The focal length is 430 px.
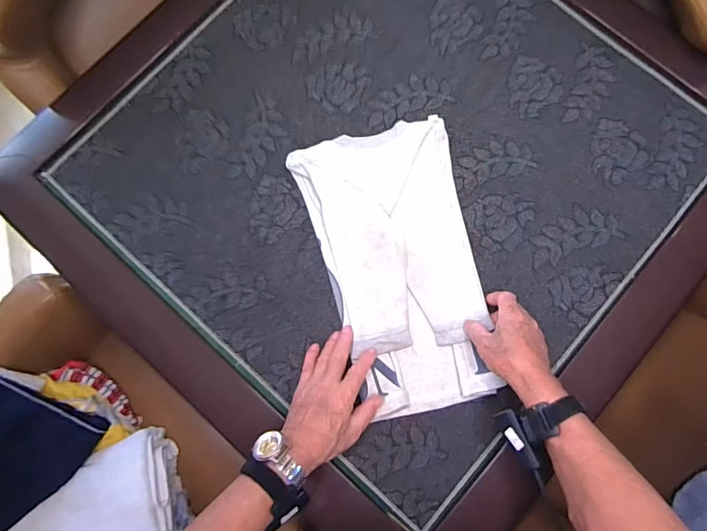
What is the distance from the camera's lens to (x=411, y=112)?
2.255 ft

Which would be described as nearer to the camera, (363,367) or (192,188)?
(363,367)

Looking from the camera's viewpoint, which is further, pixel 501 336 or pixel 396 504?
pixel 396 504

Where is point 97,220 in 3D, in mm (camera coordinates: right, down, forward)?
(-393, -70, 685)

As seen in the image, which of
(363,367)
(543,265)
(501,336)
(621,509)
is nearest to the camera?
(621,509)

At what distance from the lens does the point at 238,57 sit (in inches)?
28.52

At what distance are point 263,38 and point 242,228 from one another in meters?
0.33

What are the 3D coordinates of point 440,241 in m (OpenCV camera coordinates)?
(0.130, -0.036, 0.630)

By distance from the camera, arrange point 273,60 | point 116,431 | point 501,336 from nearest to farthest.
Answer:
1. point 501,336
2. point 273,60
3. point 116,431

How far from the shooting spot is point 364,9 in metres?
0.72

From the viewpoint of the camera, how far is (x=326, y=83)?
70.6cm

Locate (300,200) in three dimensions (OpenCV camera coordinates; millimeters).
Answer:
(-82, -102, 676)

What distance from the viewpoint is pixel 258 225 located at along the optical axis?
665 millimetres

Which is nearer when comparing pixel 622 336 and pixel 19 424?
pixel 622 336

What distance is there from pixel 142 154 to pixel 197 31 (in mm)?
239

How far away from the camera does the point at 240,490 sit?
46.8 centimetres

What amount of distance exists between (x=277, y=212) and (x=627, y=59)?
62.1 centimetres

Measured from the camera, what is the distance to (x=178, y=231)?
67.1 centimetres

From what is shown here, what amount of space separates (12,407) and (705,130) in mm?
1189

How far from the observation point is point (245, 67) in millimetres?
717

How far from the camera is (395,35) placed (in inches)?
27.92

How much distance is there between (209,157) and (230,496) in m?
0.49

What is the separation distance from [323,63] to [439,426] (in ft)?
1.96
